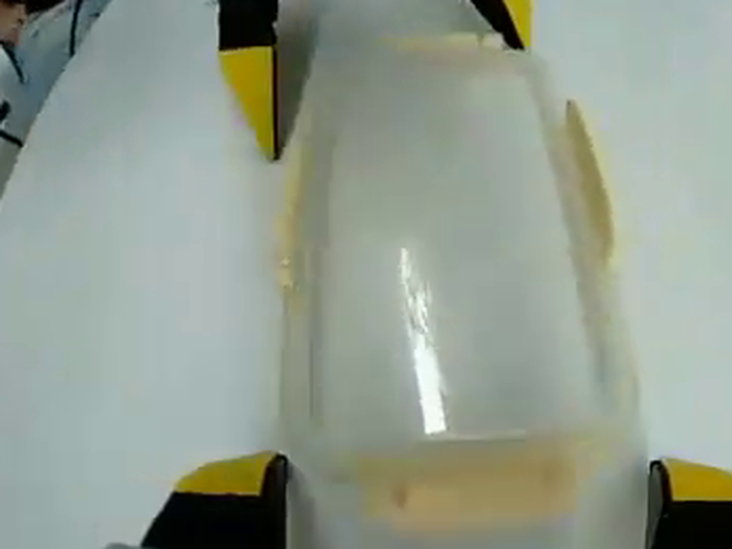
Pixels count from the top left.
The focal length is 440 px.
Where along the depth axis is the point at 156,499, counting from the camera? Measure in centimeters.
12.8 centimeters
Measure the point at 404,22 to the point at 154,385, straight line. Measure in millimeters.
209 millimeters
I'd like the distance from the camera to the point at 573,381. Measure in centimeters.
12.9 centimeters
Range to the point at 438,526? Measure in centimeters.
11.7 centimeters
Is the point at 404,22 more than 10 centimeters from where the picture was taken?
yes
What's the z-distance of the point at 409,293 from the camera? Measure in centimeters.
14.8 centimeters
